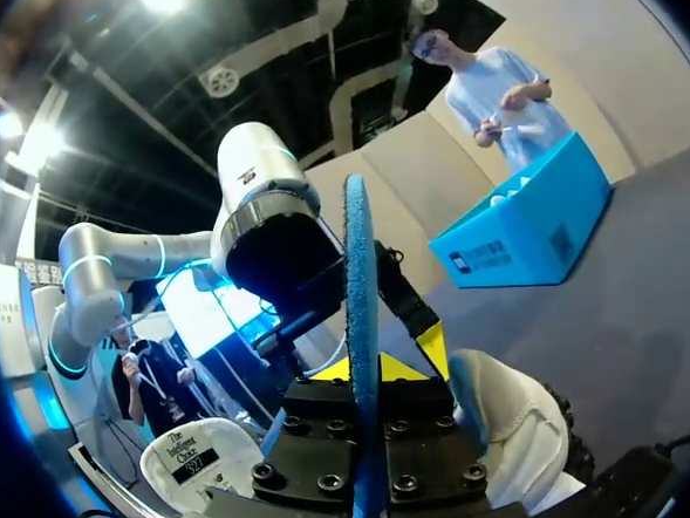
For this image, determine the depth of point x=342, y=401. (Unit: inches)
Point x=342, y=401 sits about 2.8 inches away.
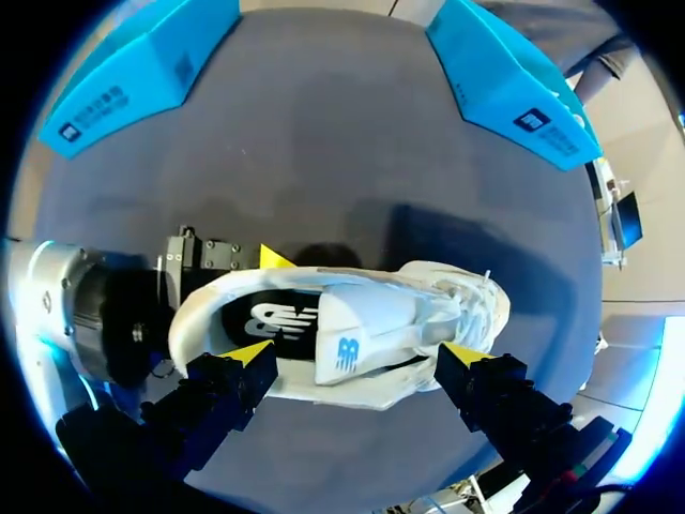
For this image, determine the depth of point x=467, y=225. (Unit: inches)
Point x=467, y=225 sits about 9.9 inches away.
